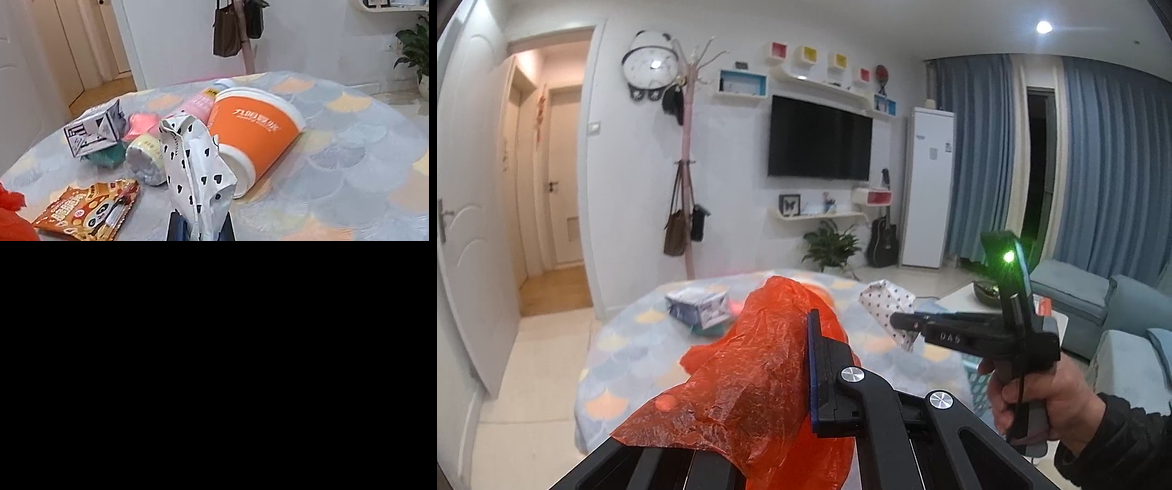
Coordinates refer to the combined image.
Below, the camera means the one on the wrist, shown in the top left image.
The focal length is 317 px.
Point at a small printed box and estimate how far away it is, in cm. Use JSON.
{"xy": [93, 132], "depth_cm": 34.3}
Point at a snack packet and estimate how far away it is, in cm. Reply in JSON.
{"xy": [89, 215], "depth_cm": 31.4}
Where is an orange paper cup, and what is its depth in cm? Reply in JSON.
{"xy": [253, 132], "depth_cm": 29.7}
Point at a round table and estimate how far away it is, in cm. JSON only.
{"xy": [354, 174], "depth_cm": 27.9}
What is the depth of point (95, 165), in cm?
39.7
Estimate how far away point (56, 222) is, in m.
0.304
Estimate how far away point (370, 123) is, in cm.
33.6
